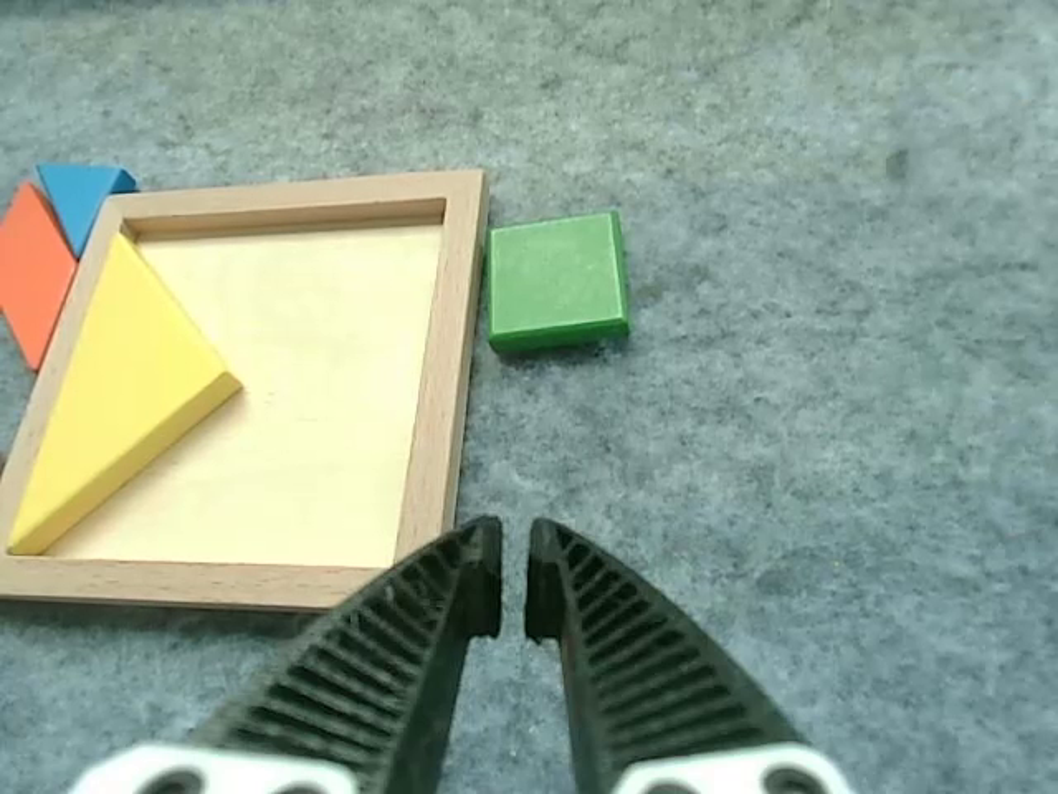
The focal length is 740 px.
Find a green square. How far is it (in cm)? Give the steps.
Location: (559, 280)
Edges: (489, 293), (625, 275)
Span in pixels = sqrt((625 - 489)^2 + (293 - 275)^2) = 137 px
Real span: about 3.4 cm
Depth = focal length * real span / span in pixels = 740 * 3.4 / 137 = 18.4 cm
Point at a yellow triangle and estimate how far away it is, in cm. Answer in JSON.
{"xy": [114, 387], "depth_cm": 19.5}
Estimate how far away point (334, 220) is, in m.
0.215
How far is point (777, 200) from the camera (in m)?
0.196
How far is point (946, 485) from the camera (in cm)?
15.9
